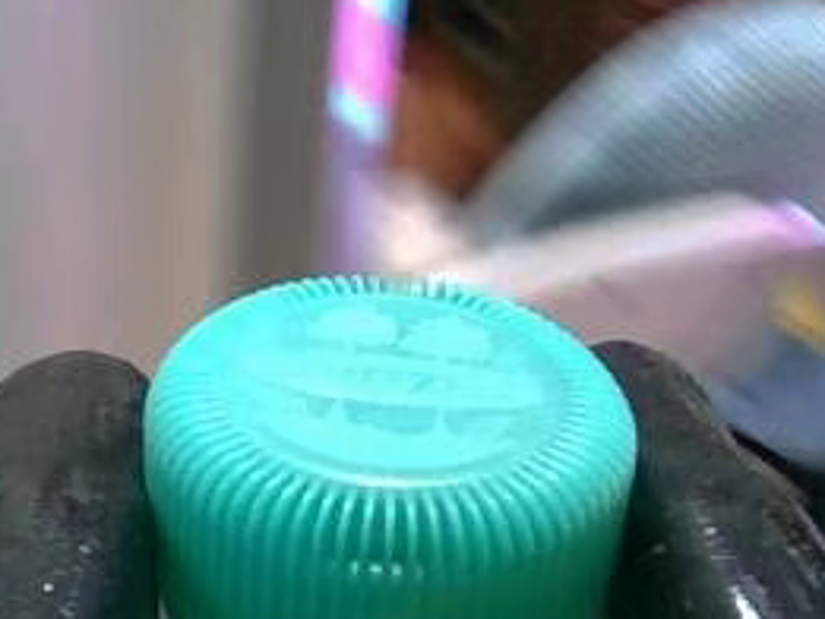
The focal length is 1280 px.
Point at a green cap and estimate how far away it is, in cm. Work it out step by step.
Location: (393, 465)
Endpoints: (156, 516), (621, 516)
Span in pixels = 621 - 156 = 465 px
Real span ≈ 2.7 cm
Distance from the camera = focal length * real span / span in pixels = 1280 * 2.7 / 465 = 7.4 cm
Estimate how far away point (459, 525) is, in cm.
7.0
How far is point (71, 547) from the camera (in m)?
0.070
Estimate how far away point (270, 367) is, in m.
0.081
